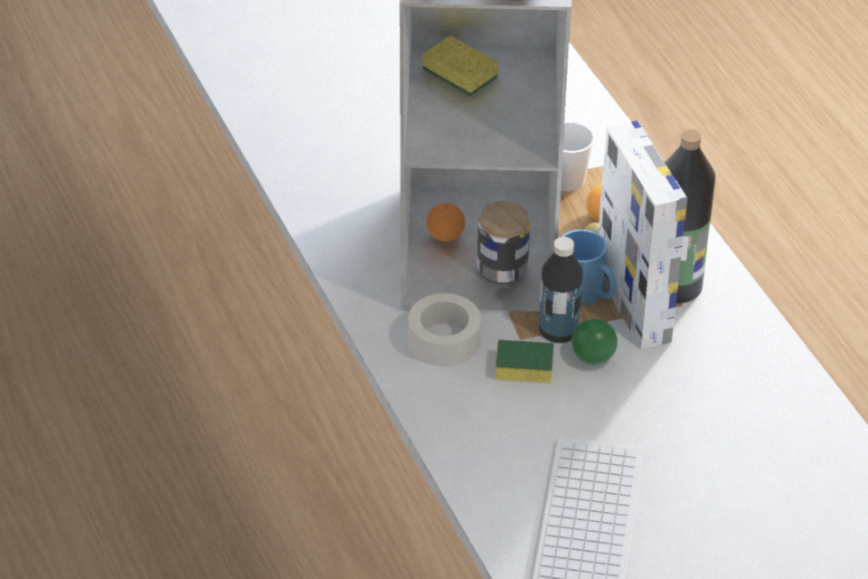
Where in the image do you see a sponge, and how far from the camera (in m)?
(524,361), 3.598 m

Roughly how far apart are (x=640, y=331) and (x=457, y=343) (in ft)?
0.947

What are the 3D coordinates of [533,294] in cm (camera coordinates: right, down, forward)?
(15.9, 0.8, 374.4)

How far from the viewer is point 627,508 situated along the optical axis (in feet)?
11.175

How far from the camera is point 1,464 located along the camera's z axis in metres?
4.292

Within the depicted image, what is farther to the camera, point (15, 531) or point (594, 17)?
point (594, 17)

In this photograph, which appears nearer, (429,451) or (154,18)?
(429,451)

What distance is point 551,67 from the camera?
12.086ft

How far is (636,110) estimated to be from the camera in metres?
5.037

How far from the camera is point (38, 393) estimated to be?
14.505 ft

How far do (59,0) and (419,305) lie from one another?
1.958 metres

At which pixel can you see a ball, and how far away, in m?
(594, 341), 3.591 m

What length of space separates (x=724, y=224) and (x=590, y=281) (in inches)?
44.61

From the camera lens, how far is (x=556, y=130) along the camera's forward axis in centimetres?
357.2

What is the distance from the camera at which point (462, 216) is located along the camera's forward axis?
3.808 m

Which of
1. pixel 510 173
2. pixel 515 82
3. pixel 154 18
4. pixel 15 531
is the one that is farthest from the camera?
pixel 154 18

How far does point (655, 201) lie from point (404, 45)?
1.427 ft

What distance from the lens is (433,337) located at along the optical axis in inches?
142.25

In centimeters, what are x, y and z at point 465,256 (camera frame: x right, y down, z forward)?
(5.1, -5.3, 380.7)
